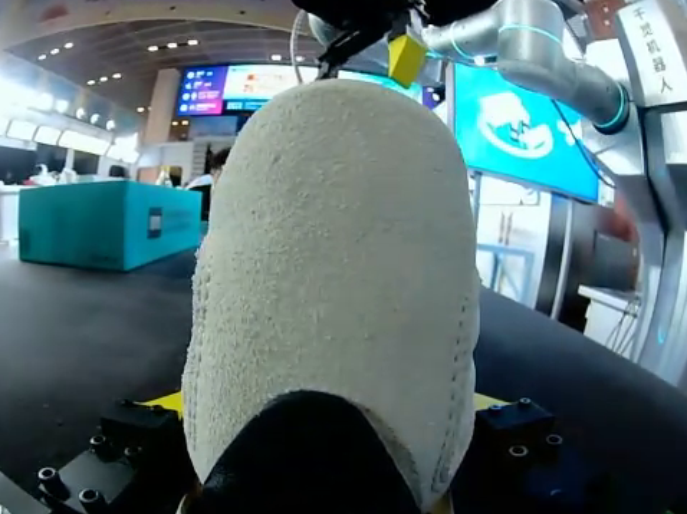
> Tell me how far into the scene the surface at x=308, y=342 sits, measured from the camera. Answer in mm. Roughly is fine.
About 60 millimetres.
> Estimate depth: the surface at x=161, y=89. Answer in mm. Roughly is fine.
Depth: 5419 millimetres.
> Depth reading at the surface at x=526, y=220 in mm? Roughly is fine.
Around 3023 millimetres.
